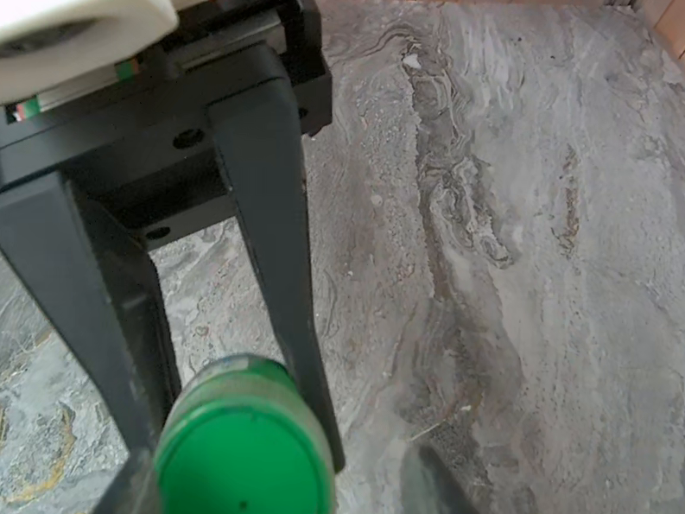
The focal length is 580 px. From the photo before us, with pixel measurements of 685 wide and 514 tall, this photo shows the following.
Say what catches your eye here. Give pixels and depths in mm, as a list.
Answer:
- green lid [243,508]: 101 mm

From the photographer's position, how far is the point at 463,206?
19.34 inches

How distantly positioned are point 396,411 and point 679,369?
0.210 metres

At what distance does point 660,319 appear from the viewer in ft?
1.535

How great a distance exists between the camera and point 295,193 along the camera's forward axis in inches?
5.19

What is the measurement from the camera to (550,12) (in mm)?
672

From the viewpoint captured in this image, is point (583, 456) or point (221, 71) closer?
point (221, 71)

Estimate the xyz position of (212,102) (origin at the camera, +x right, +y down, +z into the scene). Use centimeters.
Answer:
(-3.1, -3.4, 13.0)

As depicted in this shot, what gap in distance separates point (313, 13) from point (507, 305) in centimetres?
34.5

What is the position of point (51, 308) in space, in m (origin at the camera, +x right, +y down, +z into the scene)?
(-0.064, 0.010, 0.124)

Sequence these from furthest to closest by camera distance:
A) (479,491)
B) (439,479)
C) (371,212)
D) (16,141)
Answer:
(371,212)
(479,491)
(16,141)
(439,479)

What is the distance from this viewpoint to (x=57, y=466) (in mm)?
338

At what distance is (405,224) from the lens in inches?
18.57

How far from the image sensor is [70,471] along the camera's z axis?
0.338m

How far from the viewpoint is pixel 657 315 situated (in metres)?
0.469

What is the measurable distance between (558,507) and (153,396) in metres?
0.321

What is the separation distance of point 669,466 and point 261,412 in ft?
1.272

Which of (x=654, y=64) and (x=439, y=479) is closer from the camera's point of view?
(x=439, y=479)
